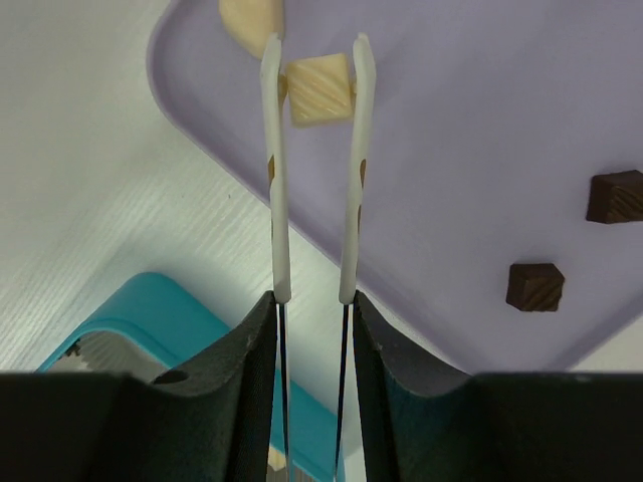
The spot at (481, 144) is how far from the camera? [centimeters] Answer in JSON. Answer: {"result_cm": 21.2}
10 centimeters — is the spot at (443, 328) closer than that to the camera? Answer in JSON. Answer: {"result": false}
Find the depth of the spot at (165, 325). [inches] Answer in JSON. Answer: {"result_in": 8.0}
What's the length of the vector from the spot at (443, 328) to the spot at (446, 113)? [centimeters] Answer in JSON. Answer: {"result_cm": 13.1}
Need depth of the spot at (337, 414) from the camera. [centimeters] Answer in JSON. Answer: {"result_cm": 27.5}
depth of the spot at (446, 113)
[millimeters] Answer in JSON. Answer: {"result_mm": 207}
